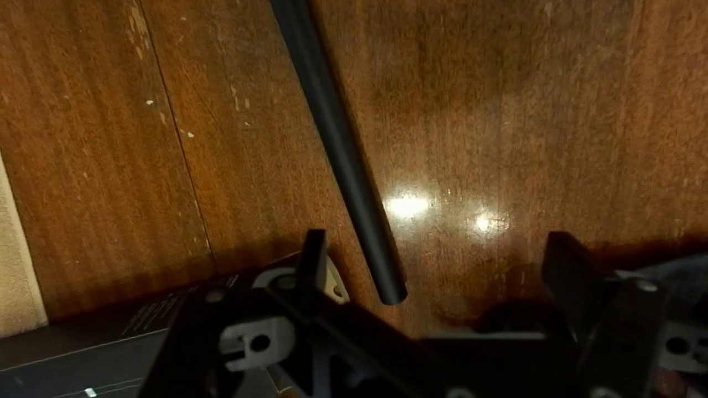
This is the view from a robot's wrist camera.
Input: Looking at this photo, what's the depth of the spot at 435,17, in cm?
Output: 28.0
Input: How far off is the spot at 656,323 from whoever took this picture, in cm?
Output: 9.1
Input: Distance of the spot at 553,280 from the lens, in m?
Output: 0.152
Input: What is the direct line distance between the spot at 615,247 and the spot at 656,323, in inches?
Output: 11.0
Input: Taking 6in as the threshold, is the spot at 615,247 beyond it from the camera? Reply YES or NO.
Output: YES.
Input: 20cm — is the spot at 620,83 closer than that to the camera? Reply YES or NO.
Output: NO.
